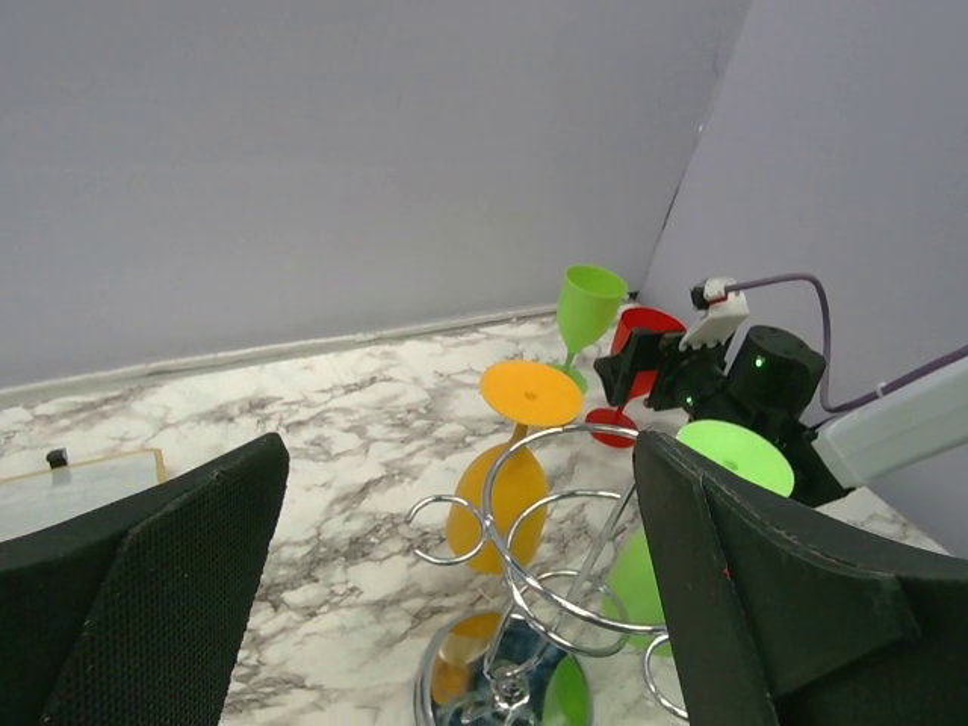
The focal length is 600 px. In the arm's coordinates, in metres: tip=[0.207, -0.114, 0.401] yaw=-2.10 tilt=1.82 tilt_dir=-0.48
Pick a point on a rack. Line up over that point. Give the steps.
Rack: pixel (508, 696)
Going straight down, the gripper lands: below the image
Gap right in the image ~ 0.096 m
Gap up in the image ~ 0.115 m
Image right, in the arm's axes = (cos(yaw), sin(yaw)) = (cos(-2.10), sin(-2.10)) = (-0.505, -0.863)
Image up, in the arm's axes = (-sin(yaw), cos(yaw)) = (0.863, -0.505)
Move = gap right * image right + gap up * image up = 0.096 * (-0.505, -0.863) + 0.115 * (0.863, -0.505) = (0.051, -0.141) m
Goal = tip + move = (0.207, -0.114) + (0.051, -0.141) = (0.258, -0.255) m
Length of the move = sqrt(0.051**2 + (-0.141)**2) = 0.150 m
Already lined up (within 0.02 m)? 0.150 >= 0.02, so no
